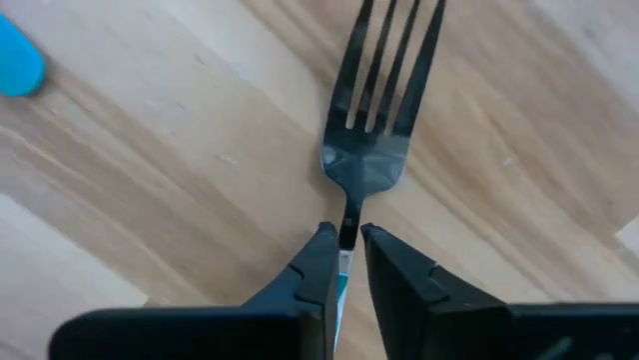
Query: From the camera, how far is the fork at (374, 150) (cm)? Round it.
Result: 10
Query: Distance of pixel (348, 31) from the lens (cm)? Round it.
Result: 10
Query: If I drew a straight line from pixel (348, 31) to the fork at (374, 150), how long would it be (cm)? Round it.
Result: 4
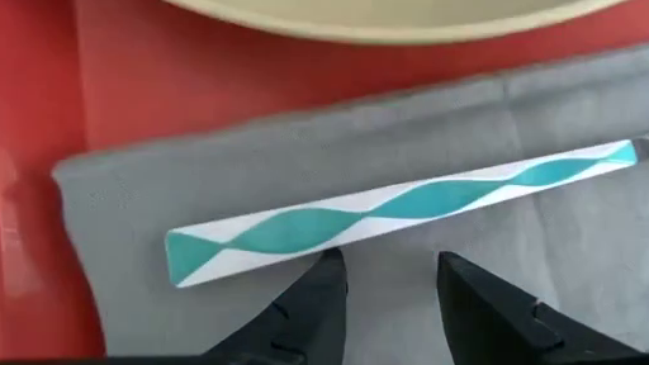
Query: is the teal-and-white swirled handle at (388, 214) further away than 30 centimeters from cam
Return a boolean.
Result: false
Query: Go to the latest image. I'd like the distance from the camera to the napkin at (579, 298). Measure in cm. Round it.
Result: 11
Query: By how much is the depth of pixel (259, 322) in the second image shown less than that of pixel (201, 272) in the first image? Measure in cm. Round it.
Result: 5
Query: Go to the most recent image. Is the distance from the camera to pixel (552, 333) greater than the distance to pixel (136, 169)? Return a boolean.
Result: false
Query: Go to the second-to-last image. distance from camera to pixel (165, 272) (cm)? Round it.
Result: 12
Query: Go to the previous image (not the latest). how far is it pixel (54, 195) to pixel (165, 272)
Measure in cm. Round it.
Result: 5
